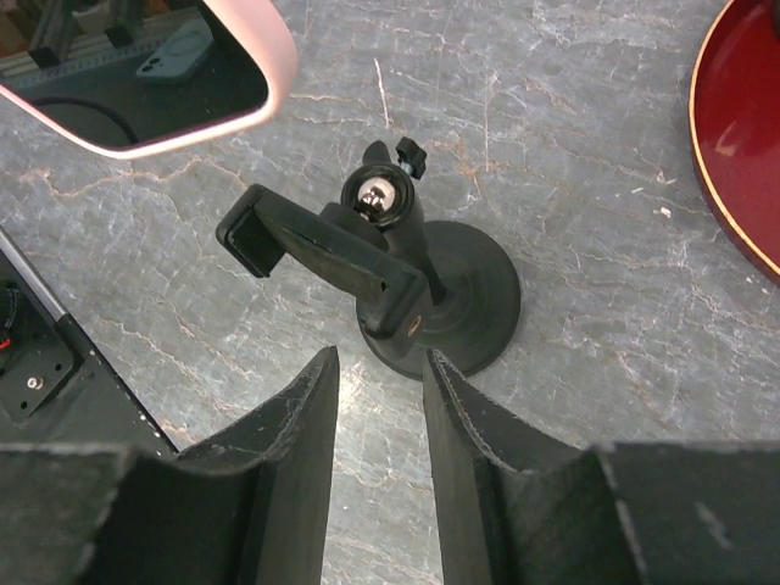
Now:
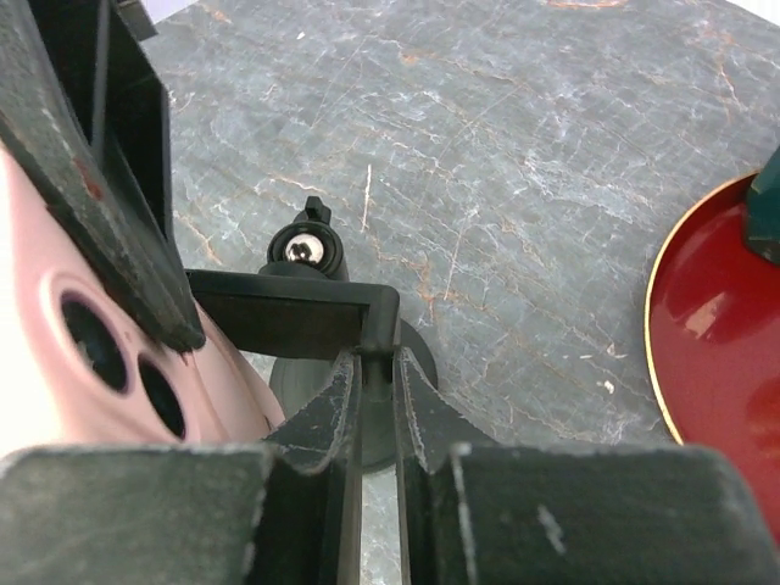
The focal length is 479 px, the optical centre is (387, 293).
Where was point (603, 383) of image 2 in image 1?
[659, 210]
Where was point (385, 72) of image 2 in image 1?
out of view
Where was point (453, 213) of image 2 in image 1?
[474, 85]
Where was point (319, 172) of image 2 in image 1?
[327, 79]
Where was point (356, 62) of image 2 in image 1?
out of view
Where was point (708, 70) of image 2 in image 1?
out of view
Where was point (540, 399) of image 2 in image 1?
[602, 239]
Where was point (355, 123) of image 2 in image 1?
[348, 20]
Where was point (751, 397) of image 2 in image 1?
out of view
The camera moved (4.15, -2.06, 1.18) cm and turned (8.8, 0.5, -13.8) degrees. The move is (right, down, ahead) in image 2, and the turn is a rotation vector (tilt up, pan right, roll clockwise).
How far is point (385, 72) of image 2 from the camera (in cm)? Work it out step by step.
Same point in image 1: out of view, so can't triangulate
Estimated depth ≈ 45.9 cm
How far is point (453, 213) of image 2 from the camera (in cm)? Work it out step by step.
Same point in image 1: (474, 85)
Lens distortion: small
With the camera's turn undone = (474, 85) rotated by (-8.8, -0.5, 13.8) degrees = (502, 192)
Parallax in x = 502 - 453 = 49 px
Pixels from centre = 502 - 387 = 115 px
Depth = (focal length × move right - pixels from centre × move ahead) / parallax = (479 × 4.15 - 115 × 1.18) / 49 = (1987.85 - 135.7) / 49 = 1852.15 / 49 = 37.8 cm
